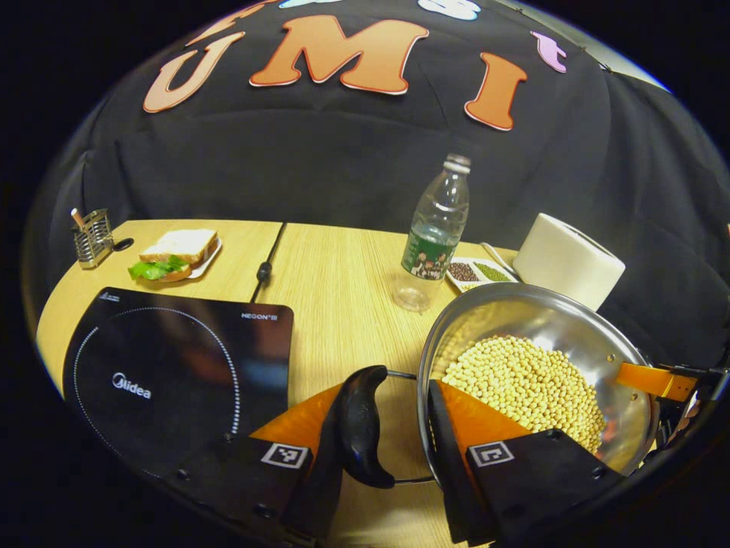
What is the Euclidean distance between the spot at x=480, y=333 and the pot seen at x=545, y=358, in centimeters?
The distance is about 7.8 cm.
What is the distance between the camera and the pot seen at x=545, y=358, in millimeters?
Approximately 171 mm.
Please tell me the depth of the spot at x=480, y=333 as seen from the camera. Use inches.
Approximately 7.5 in.
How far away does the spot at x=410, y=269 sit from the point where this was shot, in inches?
10.9 in, roughly.
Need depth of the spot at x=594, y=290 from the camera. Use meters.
The depth is 0.252 m.
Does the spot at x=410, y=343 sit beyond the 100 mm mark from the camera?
Yep
